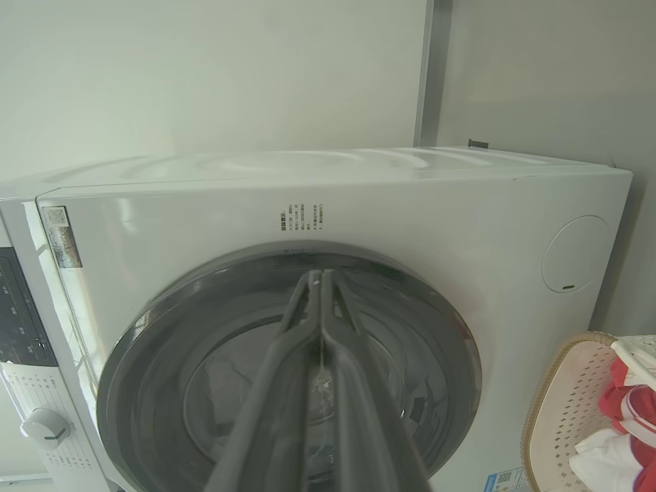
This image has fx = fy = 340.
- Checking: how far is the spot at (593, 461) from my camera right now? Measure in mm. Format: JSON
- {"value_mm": 370}
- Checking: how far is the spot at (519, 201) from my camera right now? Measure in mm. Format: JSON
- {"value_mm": 413}
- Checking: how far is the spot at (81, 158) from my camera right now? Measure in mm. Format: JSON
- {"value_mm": 890}
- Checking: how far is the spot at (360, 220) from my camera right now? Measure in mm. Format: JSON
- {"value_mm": 391}
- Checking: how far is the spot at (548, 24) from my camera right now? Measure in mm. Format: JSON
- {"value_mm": 605}
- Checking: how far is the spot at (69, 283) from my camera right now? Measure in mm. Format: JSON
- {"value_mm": 374}
